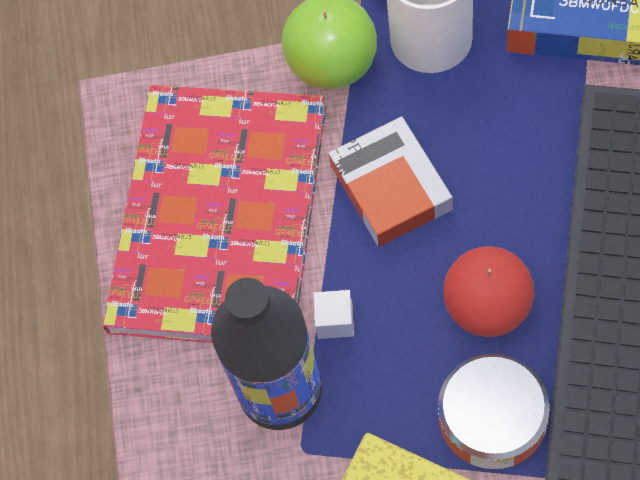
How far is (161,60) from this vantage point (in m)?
2.396

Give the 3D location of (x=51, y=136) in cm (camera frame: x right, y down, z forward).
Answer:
(-44.2, -17.0, 235.5)

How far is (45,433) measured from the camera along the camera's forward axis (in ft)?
7.033

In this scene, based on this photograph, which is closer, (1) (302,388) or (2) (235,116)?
(1) (302,388)

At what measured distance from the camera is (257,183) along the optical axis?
3.975 feet

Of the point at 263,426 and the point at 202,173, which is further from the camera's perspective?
the point at 202,173

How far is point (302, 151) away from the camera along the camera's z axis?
1.220 metres

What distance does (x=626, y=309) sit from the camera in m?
1.137

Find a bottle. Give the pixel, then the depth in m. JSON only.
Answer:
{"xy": [267, 354], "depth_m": 1.005}

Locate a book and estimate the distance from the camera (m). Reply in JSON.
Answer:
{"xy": [213, 206], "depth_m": 1.206}

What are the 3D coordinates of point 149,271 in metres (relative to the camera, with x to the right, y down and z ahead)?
(-0.141, 0.026, 1.187)

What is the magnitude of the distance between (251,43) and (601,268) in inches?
52.41

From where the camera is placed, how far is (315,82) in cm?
122.6

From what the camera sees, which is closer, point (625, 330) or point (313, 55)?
point (625, 330)

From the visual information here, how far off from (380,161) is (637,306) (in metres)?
0.242

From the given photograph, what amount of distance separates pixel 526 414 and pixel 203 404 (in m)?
0.260

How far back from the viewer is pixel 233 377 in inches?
41.07

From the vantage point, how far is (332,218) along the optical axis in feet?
3.976

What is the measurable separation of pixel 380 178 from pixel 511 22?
181 millimetres
